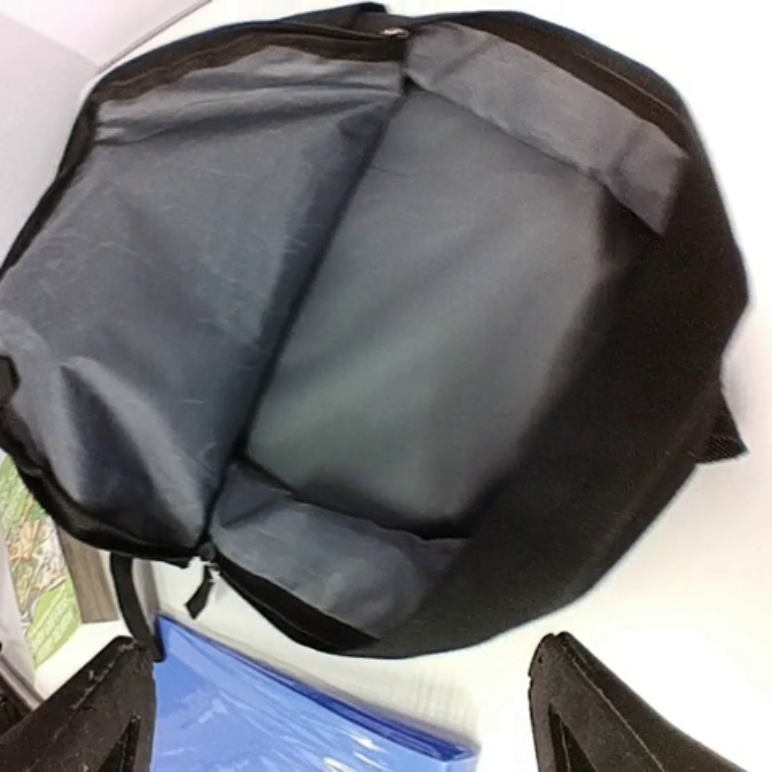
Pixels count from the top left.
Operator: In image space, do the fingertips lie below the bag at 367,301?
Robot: yes
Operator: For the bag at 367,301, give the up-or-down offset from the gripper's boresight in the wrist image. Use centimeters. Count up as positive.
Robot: 0.9
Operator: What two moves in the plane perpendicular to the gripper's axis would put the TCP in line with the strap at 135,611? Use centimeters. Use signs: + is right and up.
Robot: -14.2, -19.4
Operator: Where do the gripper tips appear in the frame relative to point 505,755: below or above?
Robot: above
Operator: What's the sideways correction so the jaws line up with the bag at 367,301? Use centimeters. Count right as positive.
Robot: 0.8
